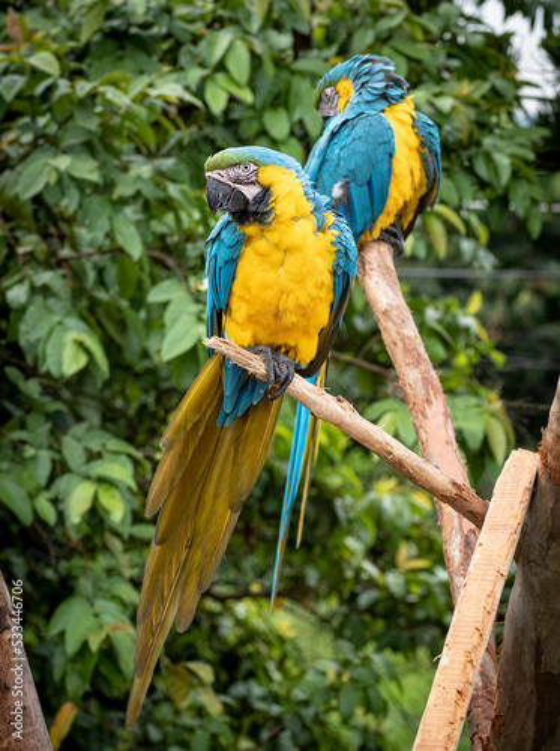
The perched macaw located at x=225, y=404 appears at a camera distance of 5 feet.
In camera coordinates, the wooden perch branch located at x=430, y=439 has a depth of 5 feet.
